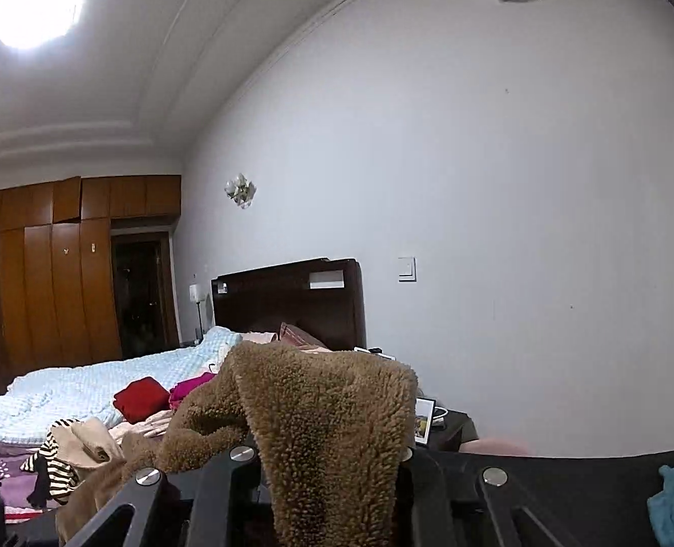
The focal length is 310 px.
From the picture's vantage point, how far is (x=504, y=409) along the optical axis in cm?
89.4

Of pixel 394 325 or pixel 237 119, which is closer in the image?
pixel 394 325

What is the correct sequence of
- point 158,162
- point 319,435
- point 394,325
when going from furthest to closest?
point 158,162 → point 394,325 → point 319,435

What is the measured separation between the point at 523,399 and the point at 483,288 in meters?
0.401

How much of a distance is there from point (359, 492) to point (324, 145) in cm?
159.9

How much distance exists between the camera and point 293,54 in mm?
1646

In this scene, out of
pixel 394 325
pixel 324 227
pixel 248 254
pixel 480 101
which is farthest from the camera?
pixel 248 254

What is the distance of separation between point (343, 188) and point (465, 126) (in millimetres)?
640

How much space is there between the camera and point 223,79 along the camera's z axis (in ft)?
6.706

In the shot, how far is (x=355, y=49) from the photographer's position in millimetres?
1287

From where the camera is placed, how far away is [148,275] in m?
3.696

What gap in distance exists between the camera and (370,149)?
1284 millimetres

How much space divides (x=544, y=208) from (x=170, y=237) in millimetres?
4072

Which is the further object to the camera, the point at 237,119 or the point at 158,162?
the point at 158,162

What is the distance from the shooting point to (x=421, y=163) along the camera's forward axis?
43.73 inches

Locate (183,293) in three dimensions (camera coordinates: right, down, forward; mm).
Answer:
(-1836, 201, 3423)

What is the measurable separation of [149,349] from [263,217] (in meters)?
2.977

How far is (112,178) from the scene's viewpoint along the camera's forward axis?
2.744 m

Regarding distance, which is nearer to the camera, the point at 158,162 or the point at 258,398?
the point at 258,398

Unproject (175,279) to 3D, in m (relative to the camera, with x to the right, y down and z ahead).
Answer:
(-2.086, 0.028, 3.681)

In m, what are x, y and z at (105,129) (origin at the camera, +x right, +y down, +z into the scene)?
(-2.214, -1.527, 2.201)

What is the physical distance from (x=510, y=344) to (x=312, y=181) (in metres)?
1.193

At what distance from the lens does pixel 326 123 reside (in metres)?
1.471
